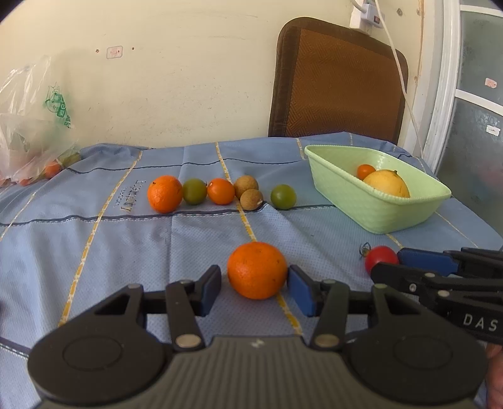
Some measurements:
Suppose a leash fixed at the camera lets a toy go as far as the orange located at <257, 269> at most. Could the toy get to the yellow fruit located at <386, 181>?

no

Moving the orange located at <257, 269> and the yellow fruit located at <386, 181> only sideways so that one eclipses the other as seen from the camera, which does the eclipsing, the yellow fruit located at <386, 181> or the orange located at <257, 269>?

the orange

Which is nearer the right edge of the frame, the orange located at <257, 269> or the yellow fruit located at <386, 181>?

the yellow fruit

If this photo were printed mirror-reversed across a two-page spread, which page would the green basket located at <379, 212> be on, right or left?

left

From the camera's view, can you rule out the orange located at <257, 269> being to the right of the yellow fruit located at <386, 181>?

yes

